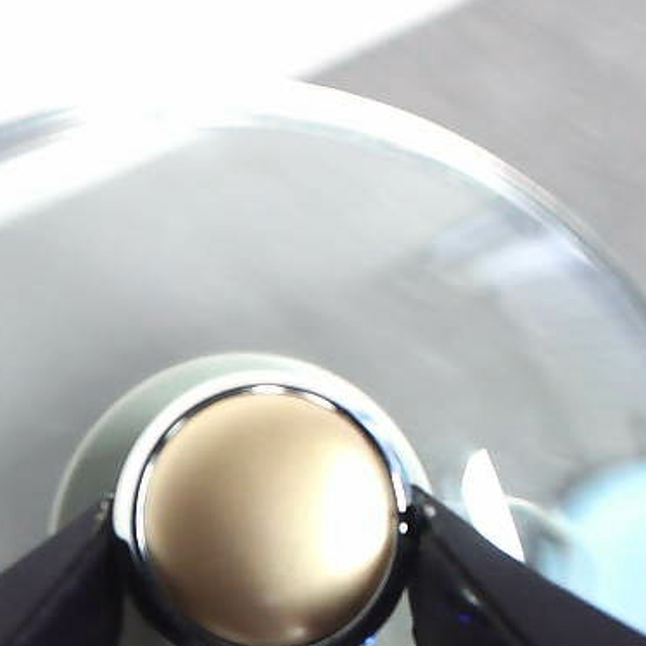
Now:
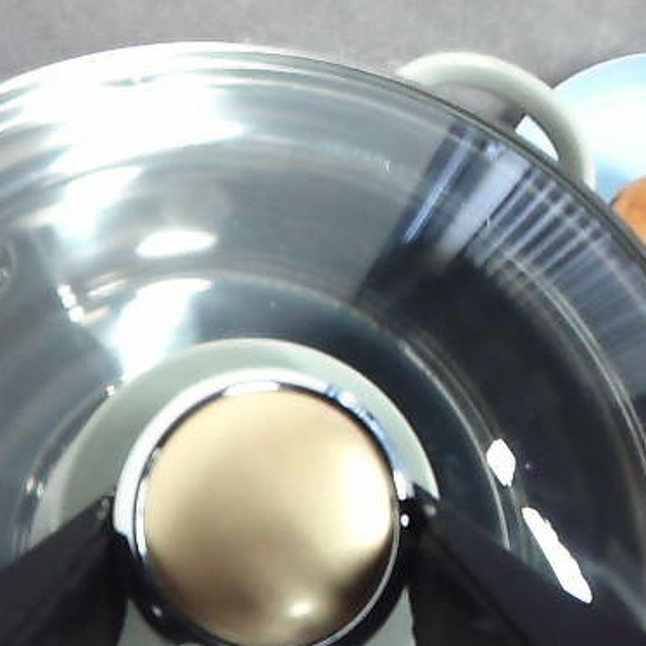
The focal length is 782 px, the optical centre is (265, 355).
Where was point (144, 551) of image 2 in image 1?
moved
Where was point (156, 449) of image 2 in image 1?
moved
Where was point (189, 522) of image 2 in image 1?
moved
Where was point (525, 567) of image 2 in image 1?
on the gripper
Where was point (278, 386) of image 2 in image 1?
moved
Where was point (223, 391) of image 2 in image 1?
moved
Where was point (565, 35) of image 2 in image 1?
[630, 439]
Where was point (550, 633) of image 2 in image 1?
on the gripper
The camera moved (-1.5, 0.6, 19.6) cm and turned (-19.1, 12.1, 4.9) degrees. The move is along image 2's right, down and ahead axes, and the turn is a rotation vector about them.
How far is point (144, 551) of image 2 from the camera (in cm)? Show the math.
In image 1: it moved, so can't triangulate
Depth by eye ≈ 10.7 cm
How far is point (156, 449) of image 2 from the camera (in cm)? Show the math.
In image 1: it moved, so can't triangulate
Depth by eye ≈ 10.9 cm
